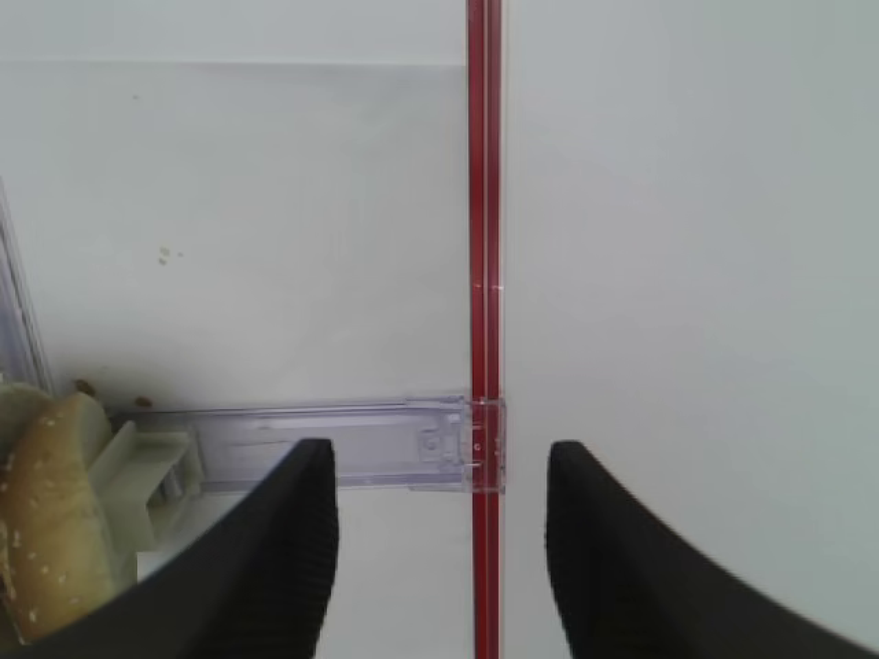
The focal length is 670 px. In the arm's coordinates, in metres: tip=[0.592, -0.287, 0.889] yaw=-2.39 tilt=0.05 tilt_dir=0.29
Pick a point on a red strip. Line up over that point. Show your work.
Red strip: at (484, 562)
Going straight down, the gripper lands at: (457, 284)
Offset right in the image ~ 0.006 m
Offset up in the image ~ 0.015 m (measured in the arm's xy plane; from this camera angle, the point appears below the landing spot)
Image right, in the arm's axes = (cos(yaw), sin(yaw)) = (cos(-2.39), sin(-2.39)) = (-0.731, -0.683)
Image up, in the arm's axes = (-sin(yaw), cos(yaw)) = (0.683, -0.731)
Move = offset right * image right + offset up * image up = 0.006 * (-0.731, -0.683) + 0.015 * (0.683, -0.731) = (0.006, -0.015) m
Target = tip + move = (0.592, -0.287) + (0.006, -0.015) = (0.598, -0.302) m
Distance to move = sqrt(0.006**2 + (-0.015)**2) = 0.016 m
Already lined up (within 0.02 m)? 0.016 < 0.02, so yes
